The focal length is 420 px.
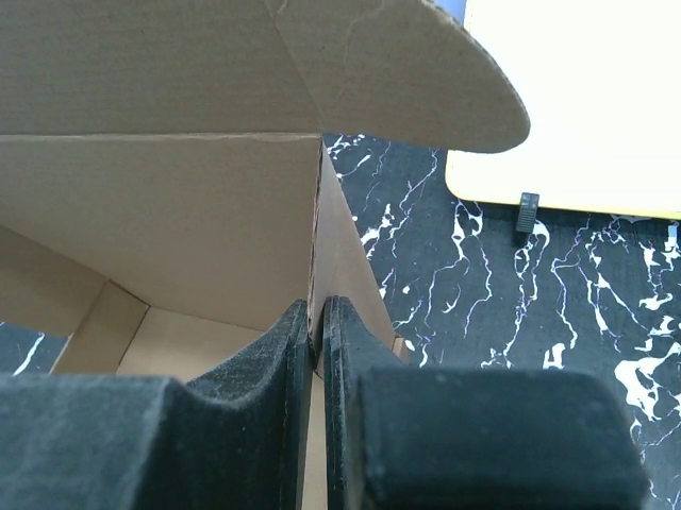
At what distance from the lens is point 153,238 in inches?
8.89

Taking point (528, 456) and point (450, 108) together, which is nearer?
point (528, 456)

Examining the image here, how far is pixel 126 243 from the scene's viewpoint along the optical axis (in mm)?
246

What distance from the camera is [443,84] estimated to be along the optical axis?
0.099m

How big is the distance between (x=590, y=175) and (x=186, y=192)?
0.969 feet

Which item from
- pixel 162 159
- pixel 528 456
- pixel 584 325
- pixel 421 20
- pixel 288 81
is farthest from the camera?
pixel 584 325

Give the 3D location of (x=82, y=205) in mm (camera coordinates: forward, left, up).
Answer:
(208, 130, 27)

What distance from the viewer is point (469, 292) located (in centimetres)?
34.0

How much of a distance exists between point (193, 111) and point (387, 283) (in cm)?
25.7

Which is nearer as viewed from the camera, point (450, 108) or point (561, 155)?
point (450, 108)

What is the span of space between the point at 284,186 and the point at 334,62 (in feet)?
0.184

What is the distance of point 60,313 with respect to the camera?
1.111 ft

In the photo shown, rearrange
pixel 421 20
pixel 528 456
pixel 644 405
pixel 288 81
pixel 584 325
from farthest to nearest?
1. pixel 584 325
2. pixel 644 405
3. pixel 288 81
4. pixel 421 20
5. pixel 528 456

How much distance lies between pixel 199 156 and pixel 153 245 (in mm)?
112

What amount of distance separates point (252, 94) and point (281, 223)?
6.4 centimetres

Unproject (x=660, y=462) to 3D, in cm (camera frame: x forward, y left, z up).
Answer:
(25.9, -19.9, -12.7)

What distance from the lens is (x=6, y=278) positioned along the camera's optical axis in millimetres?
289

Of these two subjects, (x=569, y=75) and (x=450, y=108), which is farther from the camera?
(x=569, y=75)

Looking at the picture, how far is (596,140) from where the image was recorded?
314mm

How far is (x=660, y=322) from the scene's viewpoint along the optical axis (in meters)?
0.296

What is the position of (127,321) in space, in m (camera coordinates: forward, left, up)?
(0.385, 0.198, -0.058)

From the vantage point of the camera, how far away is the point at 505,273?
34.1 centimetres

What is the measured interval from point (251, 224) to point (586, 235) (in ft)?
0.944
